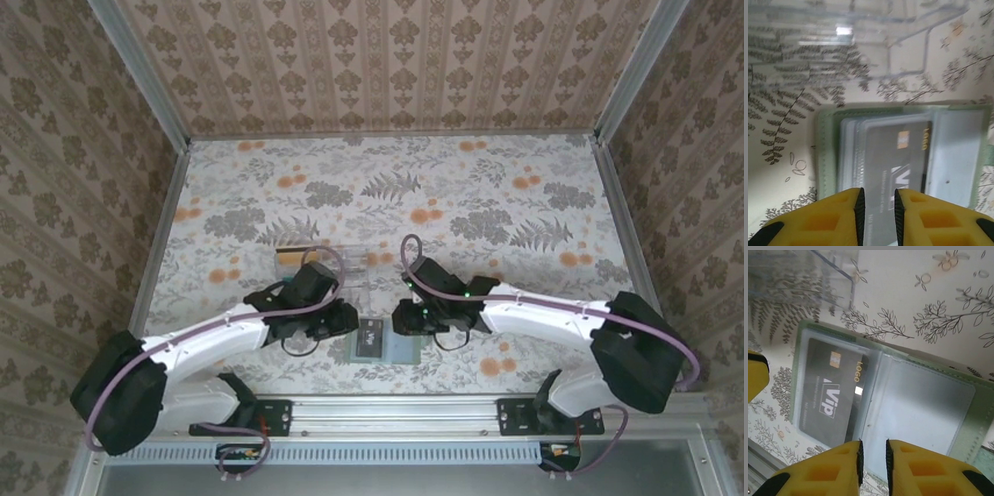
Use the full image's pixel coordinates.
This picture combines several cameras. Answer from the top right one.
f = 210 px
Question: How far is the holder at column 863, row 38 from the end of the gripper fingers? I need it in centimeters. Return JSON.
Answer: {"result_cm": 8.5}

